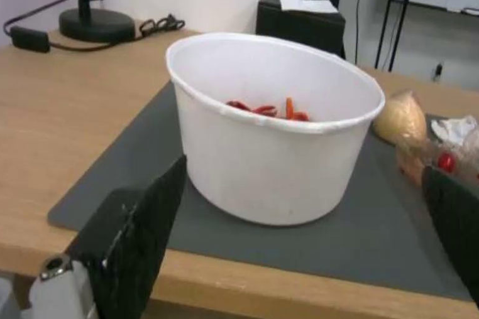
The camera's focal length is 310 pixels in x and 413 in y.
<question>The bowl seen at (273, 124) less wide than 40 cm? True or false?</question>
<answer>true</answer>
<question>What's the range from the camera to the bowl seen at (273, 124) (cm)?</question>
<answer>about 22.5 cm</answer>
